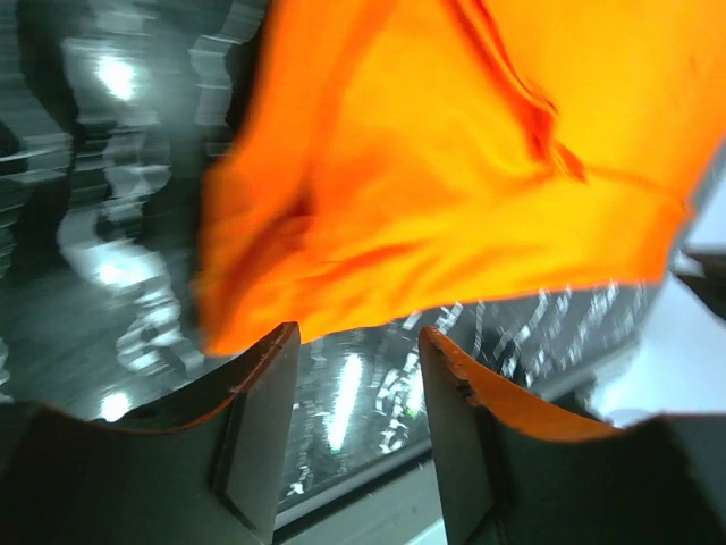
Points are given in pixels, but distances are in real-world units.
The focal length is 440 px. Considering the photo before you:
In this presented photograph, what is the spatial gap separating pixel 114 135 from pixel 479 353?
1.029 feet

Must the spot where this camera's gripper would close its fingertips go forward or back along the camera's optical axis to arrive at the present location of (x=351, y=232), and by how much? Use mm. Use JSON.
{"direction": "forward", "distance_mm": 48}

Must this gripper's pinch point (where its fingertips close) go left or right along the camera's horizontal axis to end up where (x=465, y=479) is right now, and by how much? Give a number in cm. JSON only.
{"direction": "right", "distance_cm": 2.1}

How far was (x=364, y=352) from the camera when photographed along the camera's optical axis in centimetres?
26.6

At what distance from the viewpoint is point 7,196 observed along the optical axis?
0.123 metres

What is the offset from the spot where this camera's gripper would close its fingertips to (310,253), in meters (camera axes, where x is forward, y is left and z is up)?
(0.032, 0.020, 0.029)

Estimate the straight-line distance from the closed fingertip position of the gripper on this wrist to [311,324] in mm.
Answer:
65

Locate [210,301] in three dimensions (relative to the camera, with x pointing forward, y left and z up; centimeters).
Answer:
(17.4, 6.1, -1.0)

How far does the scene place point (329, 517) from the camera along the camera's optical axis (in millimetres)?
329

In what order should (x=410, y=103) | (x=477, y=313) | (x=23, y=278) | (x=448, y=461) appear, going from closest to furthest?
(x=448, y=461) < (x=23, y=278) < (x=410, y=103) < (x=477, y=313)

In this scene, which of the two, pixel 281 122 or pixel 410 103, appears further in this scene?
pixel 410 103

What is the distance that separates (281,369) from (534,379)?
0.447m

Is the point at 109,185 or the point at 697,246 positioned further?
the point at 697,246

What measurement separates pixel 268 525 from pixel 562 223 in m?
0.317

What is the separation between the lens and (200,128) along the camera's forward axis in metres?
0.149

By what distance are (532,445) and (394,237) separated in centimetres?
17.2

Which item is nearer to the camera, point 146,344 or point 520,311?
point 146,344

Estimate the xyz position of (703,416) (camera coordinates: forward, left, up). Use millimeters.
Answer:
(33, -26, -11)

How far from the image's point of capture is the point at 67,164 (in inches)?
5.07

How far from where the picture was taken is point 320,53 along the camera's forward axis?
15.6 cm

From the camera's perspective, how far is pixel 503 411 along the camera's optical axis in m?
0.076

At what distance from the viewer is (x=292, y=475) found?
27.5 cm

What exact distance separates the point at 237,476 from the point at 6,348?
11.3 centimetres

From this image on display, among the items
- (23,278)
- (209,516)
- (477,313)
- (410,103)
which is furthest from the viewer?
(477,313)

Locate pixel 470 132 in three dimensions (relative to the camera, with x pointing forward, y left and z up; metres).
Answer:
(0.217, -0.052, 0.071)

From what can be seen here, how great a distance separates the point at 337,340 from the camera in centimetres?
24.5

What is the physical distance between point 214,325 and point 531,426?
0.142m
